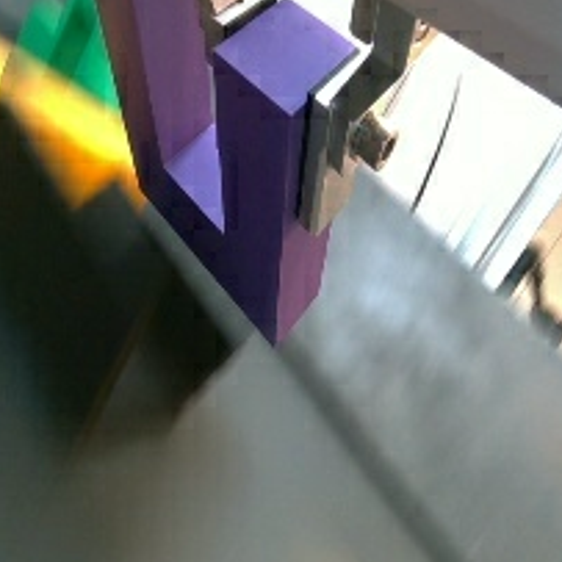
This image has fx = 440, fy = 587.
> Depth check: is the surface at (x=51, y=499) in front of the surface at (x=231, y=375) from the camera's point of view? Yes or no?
yes
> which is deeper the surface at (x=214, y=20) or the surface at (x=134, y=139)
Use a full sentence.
Ranking the surface at (x=214, y=20) and the surface at (x=134, y=139) by depth, the farther comes out as the surface at (x=134, y=139).
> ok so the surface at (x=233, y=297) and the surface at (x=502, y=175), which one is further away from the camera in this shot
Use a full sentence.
Between the surface at (x=233, y=297) and the surface at (x=502, y=175), the greater distance from the camera belongs to the surface at (x=502, y=175).
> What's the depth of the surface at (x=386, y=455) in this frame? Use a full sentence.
The estimated depth of the surface at (x=386, y=455) from the camera is 0.339 metres.
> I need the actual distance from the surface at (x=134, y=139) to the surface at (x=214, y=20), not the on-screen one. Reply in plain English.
Straight-line distance, the surface at (x=134, y=139) to the surface at (x=214, y=20): 0.086 metres.
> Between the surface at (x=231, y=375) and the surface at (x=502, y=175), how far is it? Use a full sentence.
In the real scene, the surface at (x=502, y=175) and the surface at (x=231, y=375) are separated by 0.379 metres, point to point.
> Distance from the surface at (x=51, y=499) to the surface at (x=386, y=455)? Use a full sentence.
Between the surface at (x=386, y=455) and the surface at (x=51, y=499), the distance is 0.261 metres.
